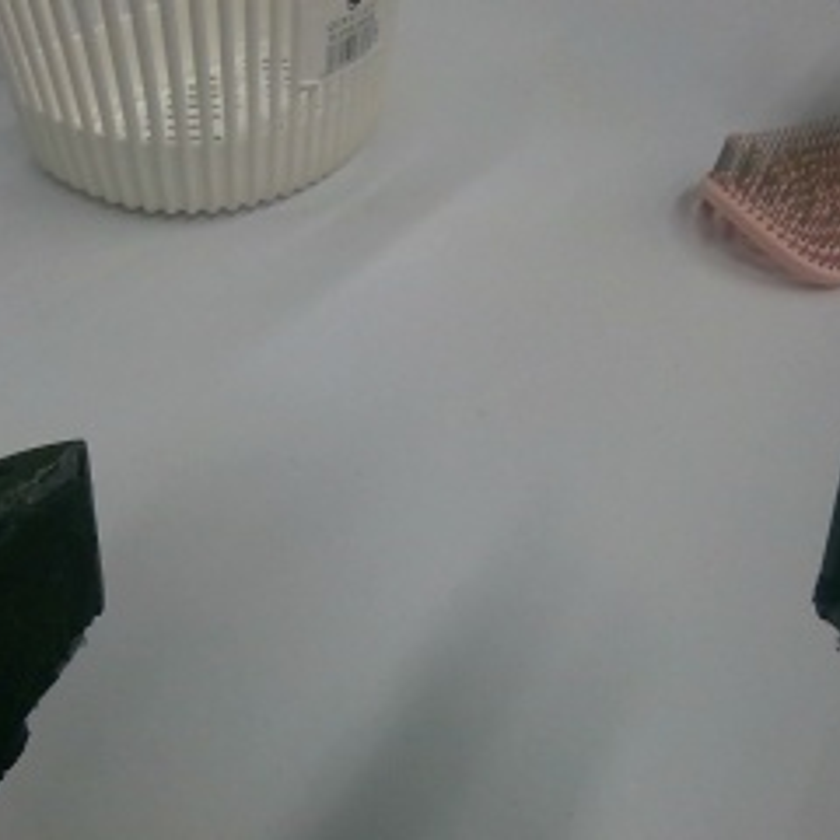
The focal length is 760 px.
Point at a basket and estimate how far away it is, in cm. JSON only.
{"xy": [197, 103], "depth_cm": 23.8}
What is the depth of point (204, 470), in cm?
20.9
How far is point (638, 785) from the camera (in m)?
0.17
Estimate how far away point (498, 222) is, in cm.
29.4
